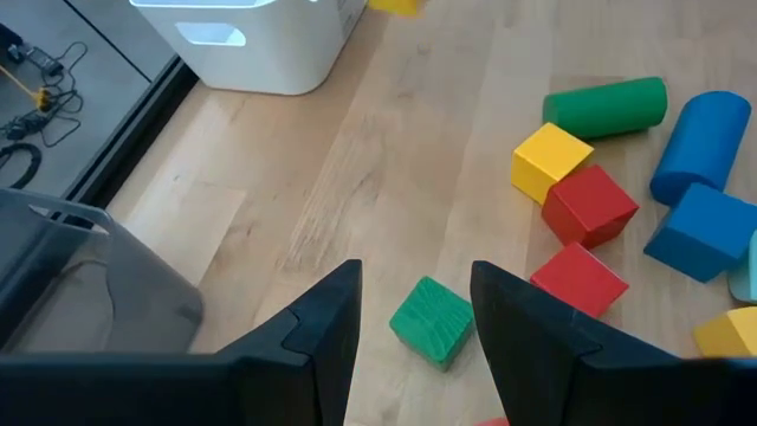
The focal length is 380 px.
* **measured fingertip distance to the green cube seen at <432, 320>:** 0.069 m
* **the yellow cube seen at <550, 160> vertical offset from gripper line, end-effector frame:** up 0.014 m
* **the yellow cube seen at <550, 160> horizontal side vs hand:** right
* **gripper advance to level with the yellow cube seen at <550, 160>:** 0.104 m
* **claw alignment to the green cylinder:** right 0.117 m, up 0.040 m
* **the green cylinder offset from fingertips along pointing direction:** 0.130 m
